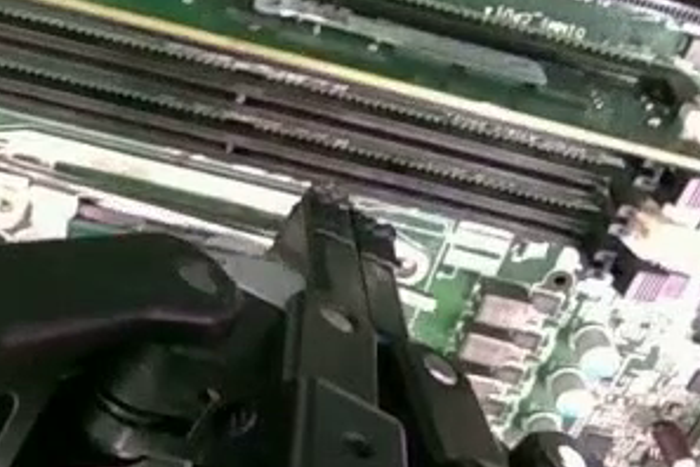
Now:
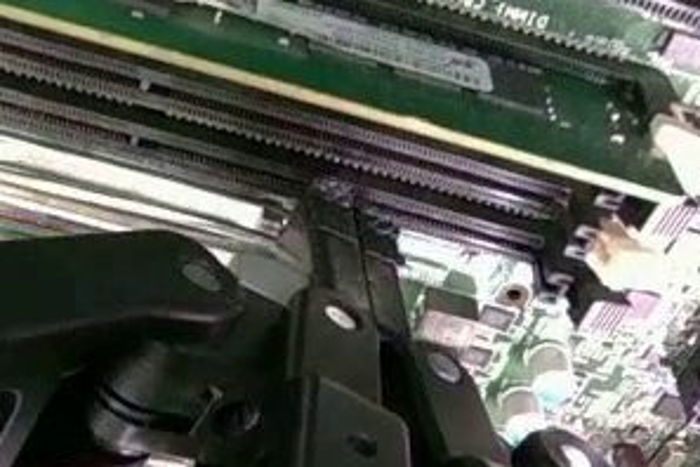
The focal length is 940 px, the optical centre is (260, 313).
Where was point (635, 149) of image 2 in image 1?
[667, 133]
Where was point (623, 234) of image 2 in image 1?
[658, 213]
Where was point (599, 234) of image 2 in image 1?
[638, 214]
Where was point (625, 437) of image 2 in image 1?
[664, 414]
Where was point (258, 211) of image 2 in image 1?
hidden
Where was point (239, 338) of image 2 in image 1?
on the gripper
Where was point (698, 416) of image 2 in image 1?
out of view
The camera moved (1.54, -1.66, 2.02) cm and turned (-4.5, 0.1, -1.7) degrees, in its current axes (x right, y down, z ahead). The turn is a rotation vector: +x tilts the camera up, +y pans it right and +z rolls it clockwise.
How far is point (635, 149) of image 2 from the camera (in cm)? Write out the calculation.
In image 1: (667, 133)
Lens distortion: small
With the camera's turn undone = (667, 133) rotated by (4.5, -0.1, 1.7) degrees = (679, 68)
Shift in y = 68 - 149 = -81 px
Pixels from centre = 68 - 313 = -245 px
Depth = (focal length · move down - pixels from centre · move ahead) / shift = (940 · (-1.66) - (-245) · 2.02) / (-81) = (-1560.4 - (-494.9)) / (-81) = -1065.5 / (-81) = 13.2 cm
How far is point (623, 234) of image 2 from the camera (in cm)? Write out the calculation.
In image 1: (658, 213)
Lens distortion: small
With the camera's turn undone = (658, 213) rotated by (4.5, -0.1, 1.7) degrees = (664, 150)
Shift in y = 150 - 234 = -84 px
Pixels from centre = 150 - 313 = -163 px
Depth = (focal length · move down - pixels from centre · move ahead) / shift = (940 · (-1.66) - (-163) · 2.02) / (-84) = (-1560.4 - (-329.26)) / (-84) = -1231.14 / (-84) = 14.7 cm
